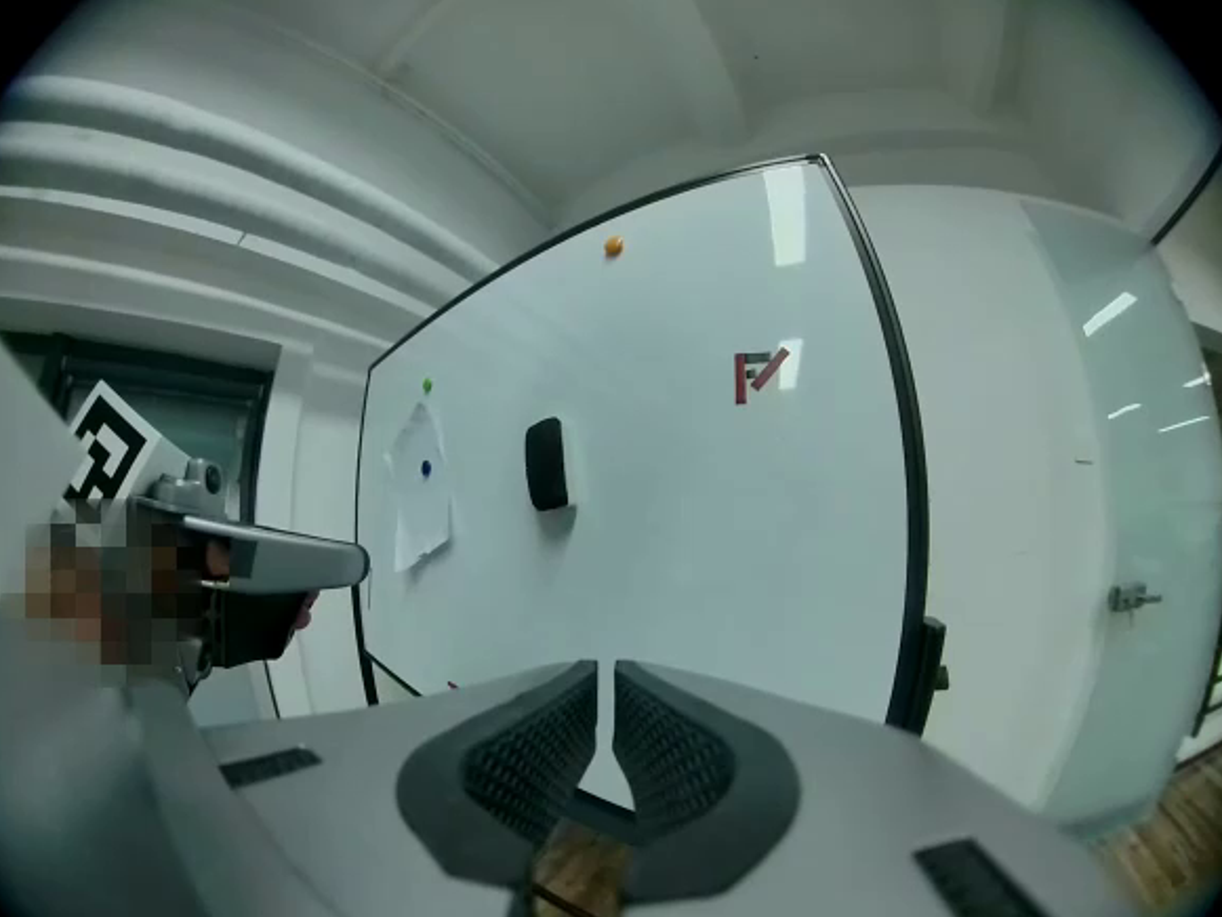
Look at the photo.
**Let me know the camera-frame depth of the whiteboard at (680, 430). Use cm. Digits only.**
33.8

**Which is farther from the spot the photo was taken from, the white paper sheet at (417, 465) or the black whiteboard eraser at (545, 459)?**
white paper sheet

